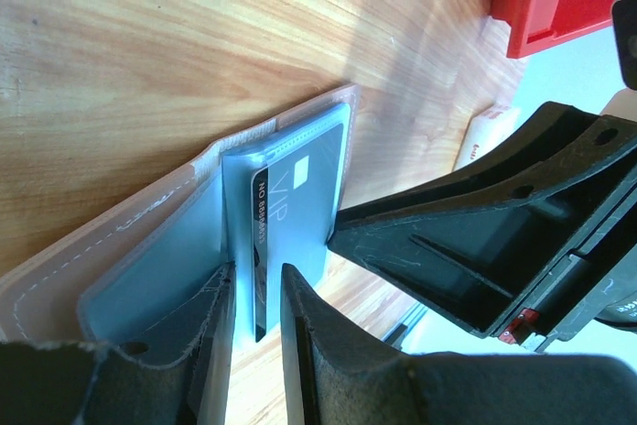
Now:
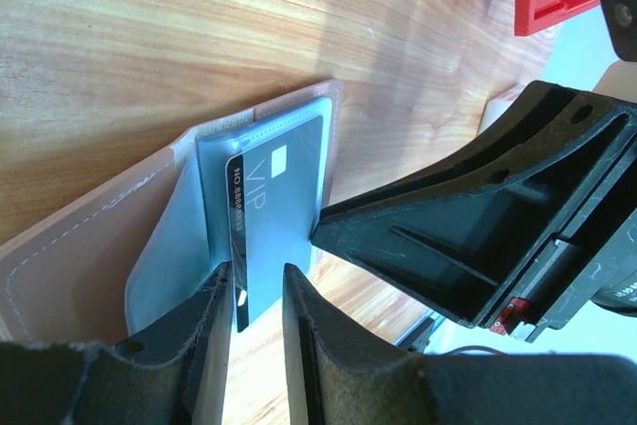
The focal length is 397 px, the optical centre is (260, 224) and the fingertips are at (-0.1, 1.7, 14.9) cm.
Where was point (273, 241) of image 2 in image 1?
[291, 250]
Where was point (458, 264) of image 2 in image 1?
[474, 275]
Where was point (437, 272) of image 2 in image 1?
[449, 282]
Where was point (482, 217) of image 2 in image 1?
[499, 230]
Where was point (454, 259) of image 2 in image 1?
[471, 270]
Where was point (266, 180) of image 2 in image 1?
[289, 192]
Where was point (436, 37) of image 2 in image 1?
[441, 52]
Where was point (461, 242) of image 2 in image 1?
[476, 253]
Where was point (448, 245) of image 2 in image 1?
[464, 256]
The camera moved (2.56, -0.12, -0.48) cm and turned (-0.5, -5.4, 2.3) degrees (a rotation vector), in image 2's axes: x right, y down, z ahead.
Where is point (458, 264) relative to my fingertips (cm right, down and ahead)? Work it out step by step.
Same point in image 1: (474, 275)
Lens distortion: small
Corrected for the turn = (474, 275) rotated by (0.5, 5.4, -2.3) degrees = (527, 264)
Parallax in x = 527 - 458 = 69 px
Pixels from centre = 527 - 260 = 267 px
Depth = (focal length * move right - pixels from centre * move ahead) / parallax = (397 * 2.56 - 267 * (-0.48)) / 69 = (1016.32 - (-128.16)) / 69 = 1144.48 / 69 = 16.6 cm
Right of the camera = (x - centre x) * depth / focal length = (458 - 260) * 16.6 / 397 = 8.3 cm
Down from the camera = (y - centre y) * depth / focal length = (264 - 224) * 16.6 / 397 = 1.7 cm
From the fingertips = (right, down, depth) - fingertips = (8.3, 1.7, 16.6) - (-0.1, 1.7, 14.9) = (8.4, 0.0, 1.7) cm
Would the fingertips close on that exact spot? no
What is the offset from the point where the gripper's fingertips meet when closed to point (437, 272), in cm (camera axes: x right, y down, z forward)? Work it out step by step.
Same point in image 1: (449, 282)
Lens distortion: small
Corrected for the turn = (449, 282) rotated by (0.5, 5.4, -2.3) degrees = (499, 273)
Parallax in x = 499 - 437 = 62 px
Pixels from centre = 499 - 260 = 239 px
Depth = (focal length * move right - pixels from centre * move ahead) / parallax = (397 * 2.56 - 239 * (-0.48)) / 62 = (1016.32 - (-114.72)) / 62 = 1131.04 / 62 = 18.2 cm
Right of the camera = (x - centre x) * depth / focal length = (437 - 260) * 18.2 / 397 = 8.1 cm
Down from the camera = (y - centre y) * depth / focal length = (272 - 224) * 18.2 / 397 = 2.2 cm
From the fingertips = (right, down, depth) - fingertips = (8.1, 2.2, 18.2) - (-0.1, 1.7, 14.9) = (8.2, 0.5, 3.3) cm
Would the fingertips close on that exact spot? no
